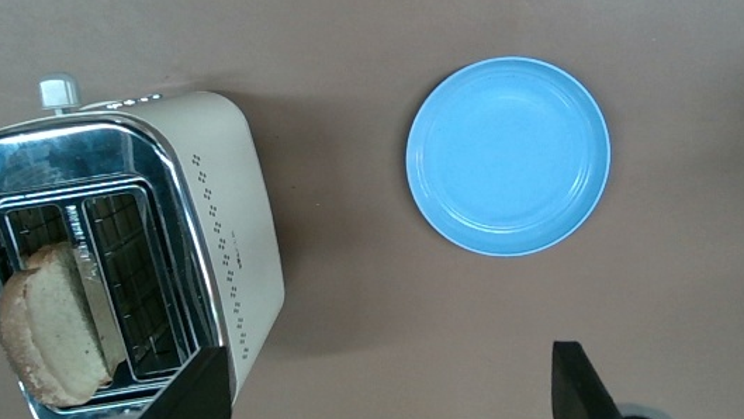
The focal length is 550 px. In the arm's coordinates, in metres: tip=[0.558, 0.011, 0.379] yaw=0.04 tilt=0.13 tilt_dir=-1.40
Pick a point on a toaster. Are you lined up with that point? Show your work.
Toaster: pixel (144, 243)
Going straight down, the gripper lands at: (411, 133)
Error right in the picture ≈ -0.195 m
Error up in the picture ≈ -0.052 m
Picture right, in the arm's axes = (cos(yaw), sin(yaw)) = (cos(0.04), sin(0.04)) = (0.999, 0.040)
Picture up, in the arm's axes = (-sin(yaw), cos(yaw)) = (-0.040, 0.999)
Move = error right * picture right + error up * picture up = -0.195 * (0.999, 0.040) + (-0.052) * (-0.040, 0.999) = (-0.193, -0.060) m
Target = tip + move = (0.558, 0.011) + (-0.193, -0.060) = (0.365, -0.049) m
Length of the move = sqrt((-0.193)^2 + (-0.060)^2) = 0.202 m
Lined up (within 0.02 m)? 0.202 >= 0.02, so no
